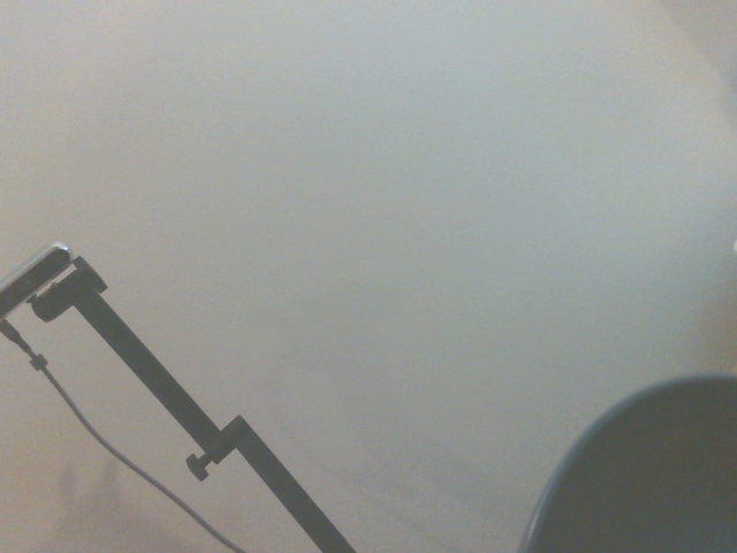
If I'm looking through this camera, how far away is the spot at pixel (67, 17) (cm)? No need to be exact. 90cm
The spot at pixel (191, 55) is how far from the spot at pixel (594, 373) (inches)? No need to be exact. 26in
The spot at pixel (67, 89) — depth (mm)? 887mm
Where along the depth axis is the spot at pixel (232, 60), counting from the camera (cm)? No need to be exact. 92cm
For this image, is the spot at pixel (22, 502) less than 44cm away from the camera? No
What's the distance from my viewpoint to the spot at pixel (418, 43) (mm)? 954mm
